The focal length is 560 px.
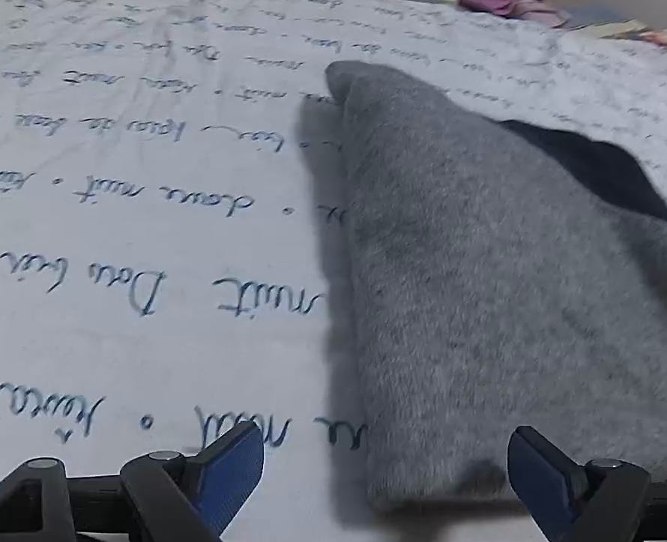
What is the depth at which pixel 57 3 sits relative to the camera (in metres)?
0.48

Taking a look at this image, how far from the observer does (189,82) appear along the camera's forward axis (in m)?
0.37

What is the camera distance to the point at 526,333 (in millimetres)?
190

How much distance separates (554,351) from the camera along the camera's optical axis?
0.625ft

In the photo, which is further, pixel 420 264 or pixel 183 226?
pixel 183 226

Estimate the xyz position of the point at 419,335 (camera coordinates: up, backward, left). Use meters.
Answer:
(-0.021, -0.180, -0.028)

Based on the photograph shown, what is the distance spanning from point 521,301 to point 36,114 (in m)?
0.30

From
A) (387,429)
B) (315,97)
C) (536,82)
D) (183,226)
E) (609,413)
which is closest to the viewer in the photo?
(387,429)

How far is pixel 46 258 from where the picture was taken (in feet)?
0.71

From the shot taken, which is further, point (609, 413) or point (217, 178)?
point (217, 178)

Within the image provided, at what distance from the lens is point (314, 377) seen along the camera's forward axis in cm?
19.8

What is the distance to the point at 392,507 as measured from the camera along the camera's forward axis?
0.15 meters

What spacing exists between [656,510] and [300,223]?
21.4 centimetres

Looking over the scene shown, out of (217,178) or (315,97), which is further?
(315,97)

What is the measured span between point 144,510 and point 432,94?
25.3cm

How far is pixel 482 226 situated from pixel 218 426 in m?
0.12

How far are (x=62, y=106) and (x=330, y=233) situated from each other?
203 millimetres

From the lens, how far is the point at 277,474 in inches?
6.55

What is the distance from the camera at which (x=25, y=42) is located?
400mm

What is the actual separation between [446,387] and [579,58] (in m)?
0.60

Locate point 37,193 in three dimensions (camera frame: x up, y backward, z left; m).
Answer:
(0.040, -0.249, 0.148)

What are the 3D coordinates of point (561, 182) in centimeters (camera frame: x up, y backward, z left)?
(4.6, -26.3, -11.4)

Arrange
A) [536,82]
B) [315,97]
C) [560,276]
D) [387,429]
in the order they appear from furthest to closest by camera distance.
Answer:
[536,82]
[315,97]
[560,276]
[387,429]
